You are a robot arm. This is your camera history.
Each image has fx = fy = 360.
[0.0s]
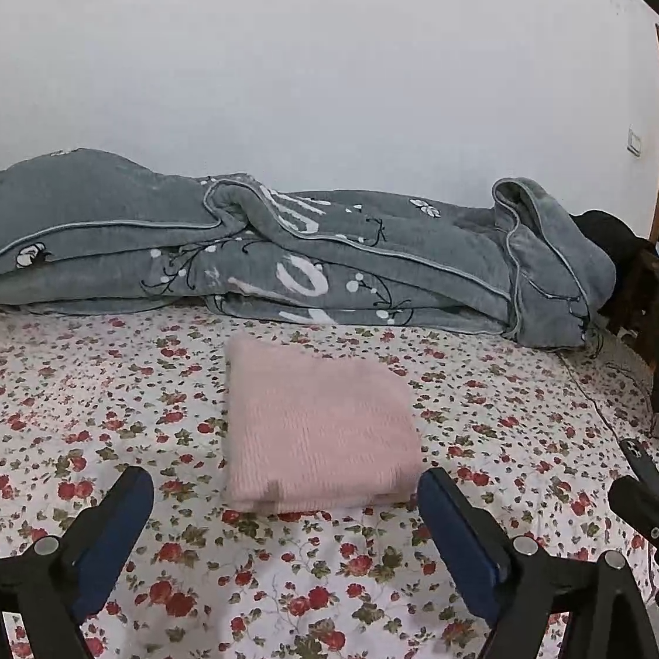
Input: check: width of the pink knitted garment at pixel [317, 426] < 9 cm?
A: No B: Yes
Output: A: No
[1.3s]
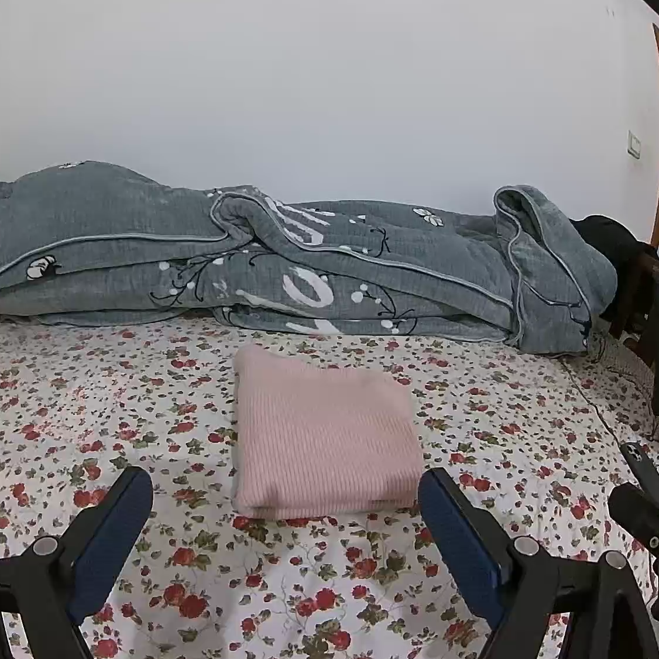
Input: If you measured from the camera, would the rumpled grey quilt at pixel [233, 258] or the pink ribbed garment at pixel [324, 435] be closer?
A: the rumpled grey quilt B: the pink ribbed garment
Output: B: the pink ribbed garment
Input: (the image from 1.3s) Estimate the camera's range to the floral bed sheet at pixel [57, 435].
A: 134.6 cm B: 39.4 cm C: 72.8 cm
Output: B: 39.4 cm
